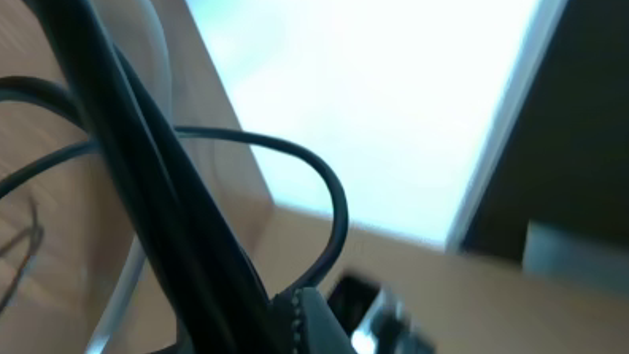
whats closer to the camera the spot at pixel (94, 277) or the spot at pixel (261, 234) Should be the spot at pixel (94, 277).
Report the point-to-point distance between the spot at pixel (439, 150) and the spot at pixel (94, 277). Estimated: 451 millimetres.
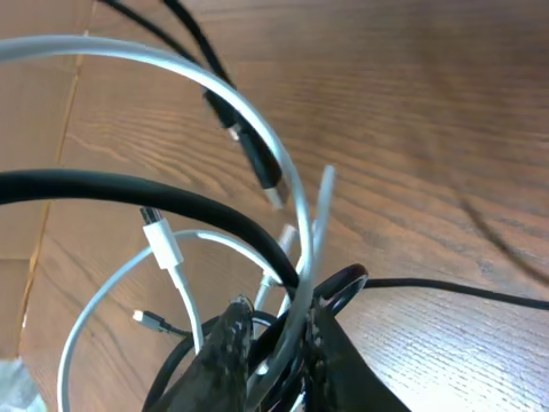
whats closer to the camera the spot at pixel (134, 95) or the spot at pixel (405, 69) Should be the spot at pixel (405, 69).
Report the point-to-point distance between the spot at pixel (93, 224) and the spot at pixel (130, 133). Estimated: 165 millimetres.
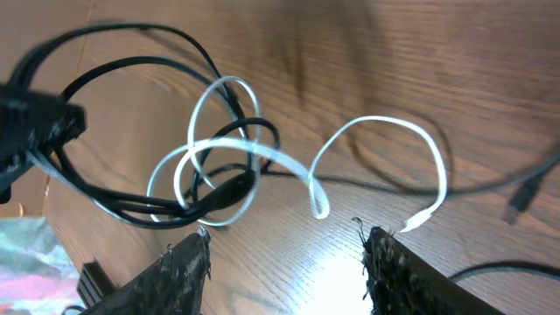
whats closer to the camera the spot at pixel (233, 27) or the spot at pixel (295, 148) Should be the spot at pixel (295, 148).
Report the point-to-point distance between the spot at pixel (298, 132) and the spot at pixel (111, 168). Estimated: 447 millimetres.
